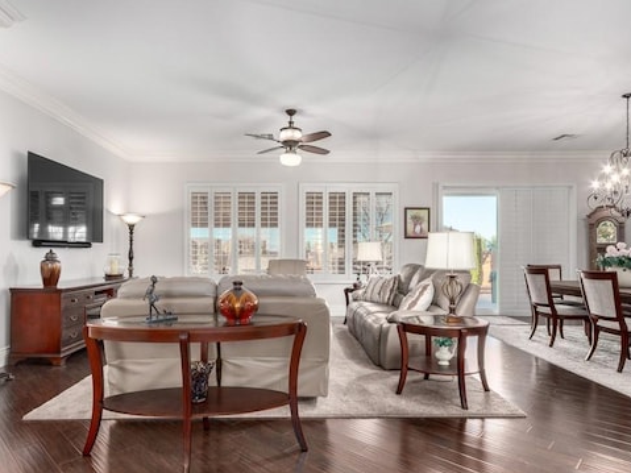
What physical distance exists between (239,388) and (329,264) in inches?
194

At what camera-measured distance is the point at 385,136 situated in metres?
6.50

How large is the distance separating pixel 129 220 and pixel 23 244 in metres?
2.34

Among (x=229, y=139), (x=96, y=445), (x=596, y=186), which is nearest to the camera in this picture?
(x=96, y=445)

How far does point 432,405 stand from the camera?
3.10 meters

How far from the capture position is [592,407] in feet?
10.3

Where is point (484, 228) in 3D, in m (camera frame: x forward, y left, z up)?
(7.77, -3.01, 0.13)

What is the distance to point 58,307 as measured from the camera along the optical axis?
13.1 ft

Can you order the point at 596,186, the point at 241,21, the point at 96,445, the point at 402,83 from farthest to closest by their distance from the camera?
the point at 596,186 > the point at 402,83 > the point at 241,21 > the point at 96,445

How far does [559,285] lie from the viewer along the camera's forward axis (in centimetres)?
544

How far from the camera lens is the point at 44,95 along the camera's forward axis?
4.57m

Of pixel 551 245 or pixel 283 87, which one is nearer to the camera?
pixel 283 87

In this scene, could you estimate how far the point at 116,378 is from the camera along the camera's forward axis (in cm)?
281

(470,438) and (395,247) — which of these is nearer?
(470,438)

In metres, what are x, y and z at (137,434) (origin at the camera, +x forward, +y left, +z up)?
(2.52, 1.10, -1.23)

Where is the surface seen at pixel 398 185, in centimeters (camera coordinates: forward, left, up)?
(763, -146, 90)

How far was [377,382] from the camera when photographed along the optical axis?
141 inches

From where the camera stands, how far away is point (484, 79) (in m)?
4.42

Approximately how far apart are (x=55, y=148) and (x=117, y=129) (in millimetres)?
1108

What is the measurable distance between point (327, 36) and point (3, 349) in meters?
4.19

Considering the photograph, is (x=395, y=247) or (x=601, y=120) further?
(x=395, y=247)

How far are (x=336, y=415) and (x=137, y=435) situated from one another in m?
1.28

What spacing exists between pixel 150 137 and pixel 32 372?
3.86 metres
